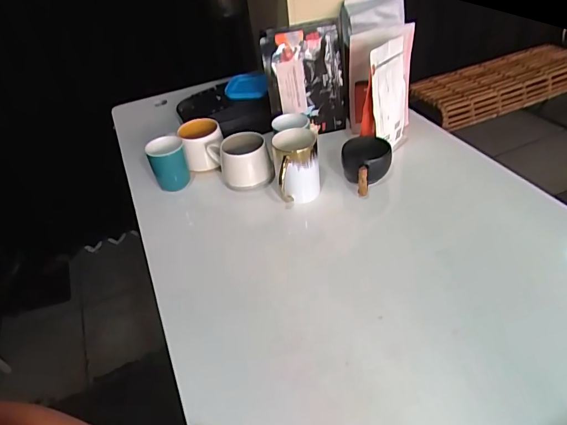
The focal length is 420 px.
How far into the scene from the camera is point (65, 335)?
1.74 metres

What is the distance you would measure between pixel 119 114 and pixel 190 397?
0.86 m

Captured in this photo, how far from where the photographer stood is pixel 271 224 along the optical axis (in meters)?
0.73

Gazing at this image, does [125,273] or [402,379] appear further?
[125,273]

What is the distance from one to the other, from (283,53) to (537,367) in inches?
25.56

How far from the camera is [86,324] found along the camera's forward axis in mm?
1750

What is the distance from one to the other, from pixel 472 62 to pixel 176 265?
2094 mm

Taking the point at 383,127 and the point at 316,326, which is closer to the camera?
the point at 316,326

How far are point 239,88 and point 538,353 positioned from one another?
74.8 centimetres

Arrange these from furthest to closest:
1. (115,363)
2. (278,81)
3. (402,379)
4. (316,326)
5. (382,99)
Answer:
(115,363) > (278,81) > (382,99) > (316,326) > (402,379)

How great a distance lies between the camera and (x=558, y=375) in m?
0.45

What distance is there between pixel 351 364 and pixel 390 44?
0.50 m

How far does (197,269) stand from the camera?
753mm

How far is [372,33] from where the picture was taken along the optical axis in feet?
2.36

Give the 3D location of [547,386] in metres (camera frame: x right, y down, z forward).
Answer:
(0.270, 0.178, 0.435)

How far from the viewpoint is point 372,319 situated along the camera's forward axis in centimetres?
51.6

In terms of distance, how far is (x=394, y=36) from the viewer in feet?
2.28

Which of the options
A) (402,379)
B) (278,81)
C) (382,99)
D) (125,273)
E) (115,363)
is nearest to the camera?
(402,379)

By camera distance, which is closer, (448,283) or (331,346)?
(331,346)

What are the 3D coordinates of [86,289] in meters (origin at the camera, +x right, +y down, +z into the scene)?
(-0.871, 0.339, 1.881)

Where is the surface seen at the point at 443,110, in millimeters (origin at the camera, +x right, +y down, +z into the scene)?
(712, -454, 1886)

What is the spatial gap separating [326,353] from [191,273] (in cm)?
34.5

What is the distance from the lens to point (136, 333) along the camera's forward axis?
66.07 inches
